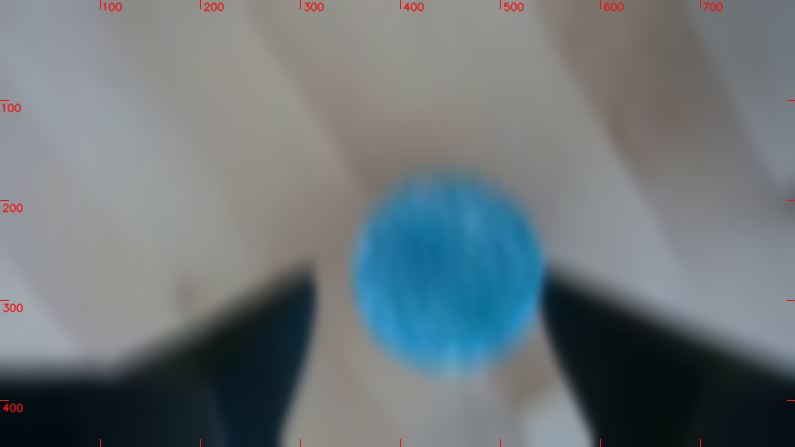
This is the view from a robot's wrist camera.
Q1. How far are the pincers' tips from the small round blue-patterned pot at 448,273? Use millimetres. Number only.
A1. 16

